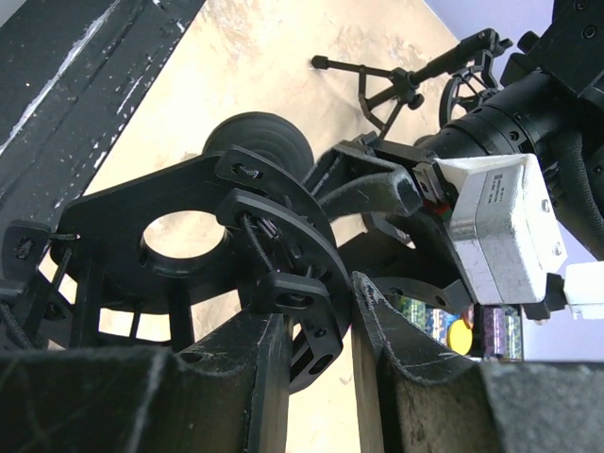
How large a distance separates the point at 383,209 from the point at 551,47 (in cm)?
11.8

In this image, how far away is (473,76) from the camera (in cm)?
38.1

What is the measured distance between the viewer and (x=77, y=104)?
36.5 centimetres

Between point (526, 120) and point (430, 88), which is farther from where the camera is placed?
point (430, 88)

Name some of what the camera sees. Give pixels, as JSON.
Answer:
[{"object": "small tripod", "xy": [391, 79]}]

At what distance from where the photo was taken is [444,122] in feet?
1.288

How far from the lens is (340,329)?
0.128 metres

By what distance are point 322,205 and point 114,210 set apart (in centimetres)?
12.5

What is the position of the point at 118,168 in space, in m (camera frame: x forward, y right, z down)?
(0.380, -0.165, -0.052)

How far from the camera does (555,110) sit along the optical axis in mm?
221

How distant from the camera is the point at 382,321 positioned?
0.304ft

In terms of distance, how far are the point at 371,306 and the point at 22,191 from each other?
1.096 feet

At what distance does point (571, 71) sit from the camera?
0.636 ft

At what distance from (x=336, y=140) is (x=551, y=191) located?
0.338 meters

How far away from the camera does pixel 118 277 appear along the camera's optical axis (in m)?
0.147

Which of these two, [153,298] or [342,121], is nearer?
[153,298]

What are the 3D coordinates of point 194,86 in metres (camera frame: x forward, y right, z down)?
(0.434, -0.111, -0.146)
